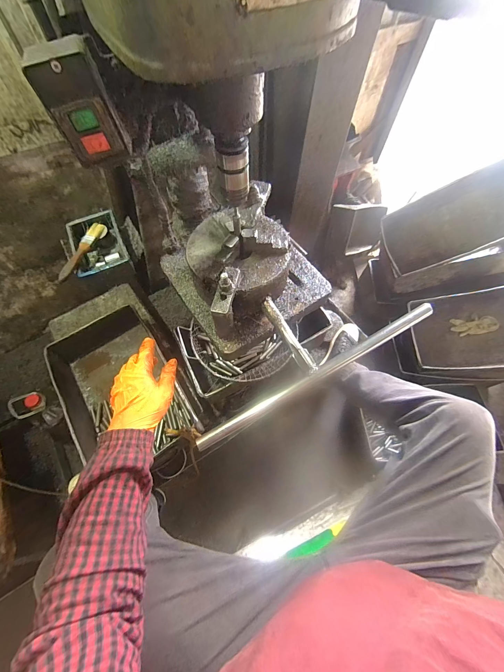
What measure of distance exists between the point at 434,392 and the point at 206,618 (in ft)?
1.998

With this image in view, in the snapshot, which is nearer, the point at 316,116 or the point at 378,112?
the point at 316,116

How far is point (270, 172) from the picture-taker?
141.5cm

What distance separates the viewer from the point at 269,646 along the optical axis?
10.61 inches

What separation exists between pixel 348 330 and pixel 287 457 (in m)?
0.664

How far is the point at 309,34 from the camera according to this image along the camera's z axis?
0.219 metres

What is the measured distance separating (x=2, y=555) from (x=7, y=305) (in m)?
1.090

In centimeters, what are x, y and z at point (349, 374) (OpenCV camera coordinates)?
(30.7, 11.9, 86.4)

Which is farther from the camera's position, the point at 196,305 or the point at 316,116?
the point at 316,116

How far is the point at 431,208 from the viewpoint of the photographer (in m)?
1.402

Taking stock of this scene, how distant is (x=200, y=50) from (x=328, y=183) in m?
1.176

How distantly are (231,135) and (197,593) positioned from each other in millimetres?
618

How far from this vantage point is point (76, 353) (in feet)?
2.935

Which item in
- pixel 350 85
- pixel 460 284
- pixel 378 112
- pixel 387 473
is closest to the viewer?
pixel 387 473

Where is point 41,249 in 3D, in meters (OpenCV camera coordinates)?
(-0.950, -0.389, 1.240)

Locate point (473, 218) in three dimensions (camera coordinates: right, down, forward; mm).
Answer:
(1101, -585, 1366)

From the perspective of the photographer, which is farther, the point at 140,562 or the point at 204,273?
the point at 204,273

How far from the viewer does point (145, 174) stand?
1.435 feet

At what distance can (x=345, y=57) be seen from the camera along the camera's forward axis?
2.575ft

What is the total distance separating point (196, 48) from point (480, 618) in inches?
20.87

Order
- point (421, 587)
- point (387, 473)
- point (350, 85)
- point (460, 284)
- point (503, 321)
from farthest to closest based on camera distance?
point (460, 284), point (503, 321), point (350, 85), point (387, 473), point (421, 587)

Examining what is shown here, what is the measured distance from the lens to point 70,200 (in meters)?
1.149

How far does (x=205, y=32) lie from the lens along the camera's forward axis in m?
0.190
